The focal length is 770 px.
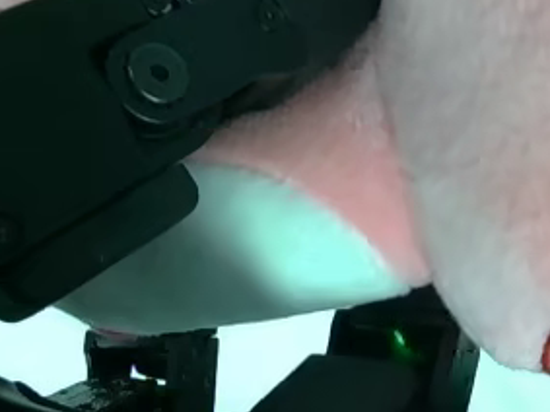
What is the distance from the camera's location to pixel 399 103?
0.094m

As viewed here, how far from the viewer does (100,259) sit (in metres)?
0.082

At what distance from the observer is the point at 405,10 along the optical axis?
3.66 inches

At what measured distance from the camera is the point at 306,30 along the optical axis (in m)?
0.088

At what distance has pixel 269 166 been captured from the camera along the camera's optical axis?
95 millimetres

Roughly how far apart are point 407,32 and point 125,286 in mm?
50

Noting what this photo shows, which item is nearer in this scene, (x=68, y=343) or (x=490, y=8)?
(x=490, y=8)

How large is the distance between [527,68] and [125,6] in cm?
4.4

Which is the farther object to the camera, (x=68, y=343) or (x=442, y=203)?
(x=68, y=343)

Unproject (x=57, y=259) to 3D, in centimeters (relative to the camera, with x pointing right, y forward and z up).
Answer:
(-2.2, 8.0, -0.6)

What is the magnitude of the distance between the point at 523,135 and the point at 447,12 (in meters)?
0.017

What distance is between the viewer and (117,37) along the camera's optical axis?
7.9 centimetres

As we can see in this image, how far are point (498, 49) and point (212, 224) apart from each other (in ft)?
0.135

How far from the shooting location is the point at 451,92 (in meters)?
0.092

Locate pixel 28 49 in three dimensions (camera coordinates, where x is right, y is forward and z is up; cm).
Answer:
(-2.2, 7.5, 1.4)

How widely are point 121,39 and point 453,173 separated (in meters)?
0.041

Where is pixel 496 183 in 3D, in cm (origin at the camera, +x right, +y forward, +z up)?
(2.6, 9.0, 0.3)

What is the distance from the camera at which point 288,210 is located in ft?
0.317

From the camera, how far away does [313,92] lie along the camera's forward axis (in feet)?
0.316

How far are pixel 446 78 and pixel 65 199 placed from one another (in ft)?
0.150
